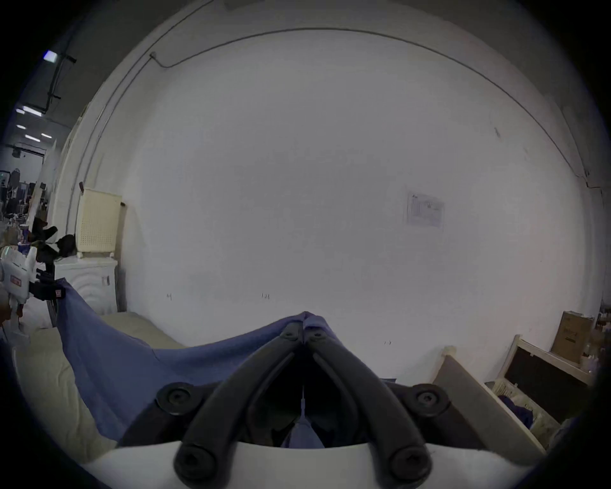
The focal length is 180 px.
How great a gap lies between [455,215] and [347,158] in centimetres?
60.4

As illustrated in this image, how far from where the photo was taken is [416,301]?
701 millimetres

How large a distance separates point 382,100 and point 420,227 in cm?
73.2

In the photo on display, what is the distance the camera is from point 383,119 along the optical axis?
0.736 m

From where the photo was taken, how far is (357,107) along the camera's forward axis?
75.7 centimetres

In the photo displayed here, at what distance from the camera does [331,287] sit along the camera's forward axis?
0.756 meters

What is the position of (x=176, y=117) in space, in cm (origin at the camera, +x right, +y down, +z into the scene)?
(-101.9, -100.4, 94.1)

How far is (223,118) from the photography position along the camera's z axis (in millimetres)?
873

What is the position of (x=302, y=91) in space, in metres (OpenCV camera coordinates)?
(-0.017, -0.889, 0.803)

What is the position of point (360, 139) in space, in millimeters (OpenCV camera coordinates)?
(266, -509, 754)

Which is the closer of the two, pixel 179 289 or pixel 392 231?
pixel 392 231

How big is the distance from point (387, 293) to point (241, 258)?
0.680 m

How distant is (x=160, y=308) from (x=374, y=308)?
1269mm

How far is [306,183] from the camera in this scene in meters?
0.787

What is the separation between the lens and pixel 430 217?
0.703 meters

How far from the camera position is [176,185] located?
898 mm

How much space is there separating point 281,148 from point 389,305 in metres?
0.902

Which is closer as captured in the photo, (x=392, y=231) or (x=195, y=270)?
(x=392, y=231)

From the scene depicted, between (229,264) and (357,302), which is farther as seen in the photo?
(229,264)

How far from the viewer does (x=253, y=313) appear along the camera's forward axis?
79.7 cm

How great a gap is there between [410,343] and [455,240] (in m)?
0.542
